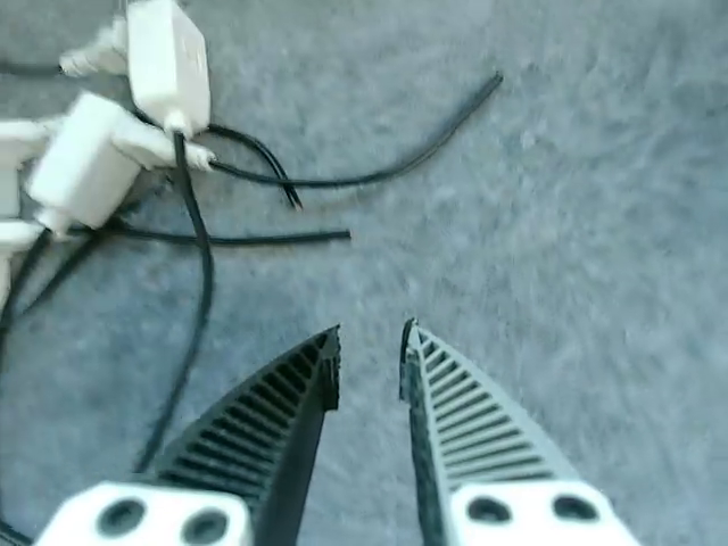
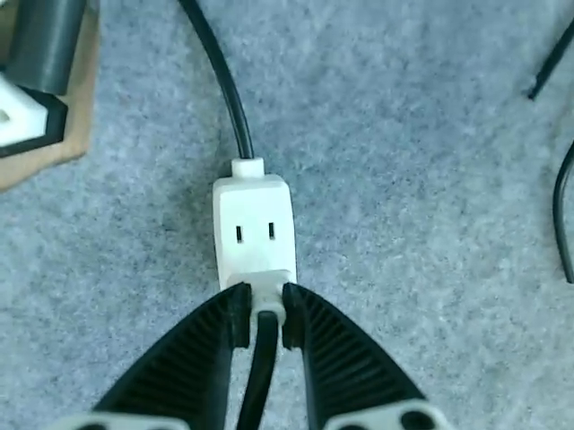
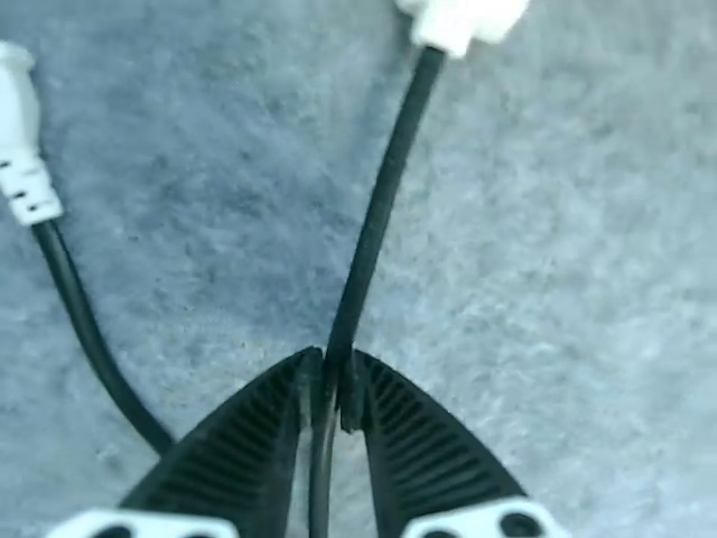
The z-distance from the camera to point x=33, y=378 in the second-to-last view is 15.9 cm.
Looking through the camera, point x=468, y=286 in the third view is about 13.2 cm away.
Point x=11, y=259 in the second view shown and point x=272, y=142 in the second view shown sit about 10.0 cm from each other.
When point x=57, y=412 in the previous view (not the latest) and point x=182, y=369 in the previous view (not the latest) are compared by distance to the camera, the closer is point x=182, y=369 in the previous view (not the latest).
